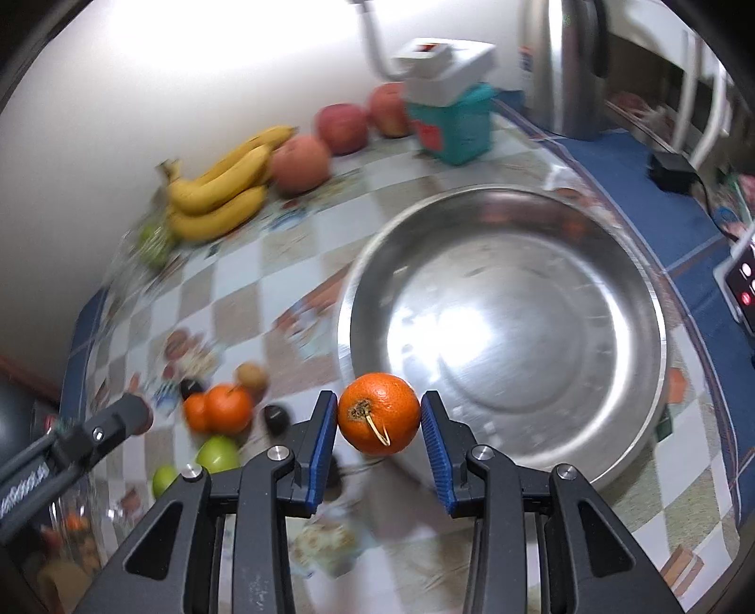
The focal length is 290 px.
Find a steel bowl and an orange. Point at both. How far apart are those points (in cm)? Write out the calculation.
Steel bowl: pixel (501, 299), depth ≈ 20.0 cm
Orange: pixel (378, 408), depth ≈ 10.6 cm
Difference in the image plane ≈ 10.5 cm
Depth difference = 20.0 - 10.6 = 9.4 cm
Distance = √(difference in the image plane² + depth difference²) = √(10.5² + 9.4²) = 14.1 cm
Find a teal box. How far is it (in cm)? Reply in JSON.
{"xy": [454, 133], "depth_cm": 23.5}
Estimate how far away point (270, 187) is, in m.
0.357
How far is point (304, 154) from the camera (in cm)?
27.6
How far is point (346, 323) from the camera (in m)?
0.190
